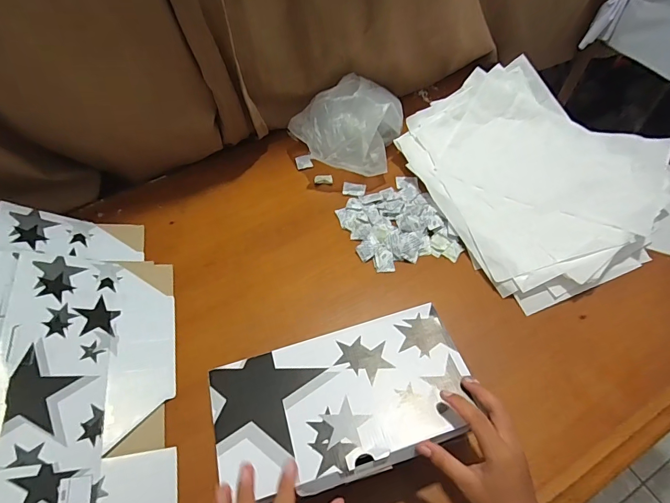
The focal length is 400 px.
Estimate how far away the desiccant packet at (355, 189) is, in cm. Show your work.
Edge pixels: (342, 188), (365, 191)
Actual size ≈ 4.3 cm
Size in the image = √((365 - 342)² + (191 - 188)²) = 23 px
Distance from the camera = focal length × actual size / size in the image = 400 × 4.3 / 23 = 74.8 cm
